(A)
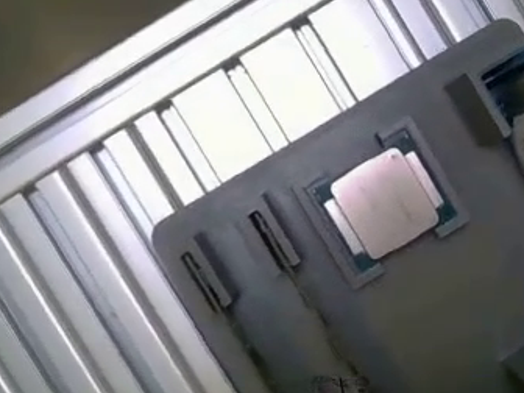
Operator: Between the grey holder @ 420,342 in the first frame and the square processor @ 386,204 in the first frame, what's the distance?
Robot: approximately 7.1 cm
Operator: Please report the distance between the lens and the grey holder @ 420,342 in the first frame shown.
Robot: approximately 29.4 cm
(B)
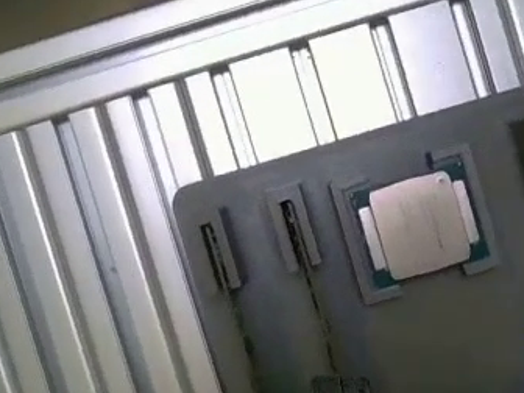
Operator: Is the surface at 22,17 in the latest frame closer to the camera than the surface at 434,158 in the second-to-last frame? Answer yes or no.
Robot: no
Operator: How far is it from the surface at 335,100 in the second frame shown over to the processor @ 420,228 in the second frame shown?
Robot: approximately 7.4 cm
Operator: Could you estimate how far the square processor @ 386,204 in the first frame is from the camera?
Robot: approximately 28.2 cm
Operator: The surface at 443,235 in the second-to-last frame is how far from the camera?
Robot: approximately 29.3 cm
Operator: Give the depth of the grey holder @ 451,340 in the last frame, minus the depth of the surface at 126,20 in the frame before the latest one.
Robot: -89.3 cm
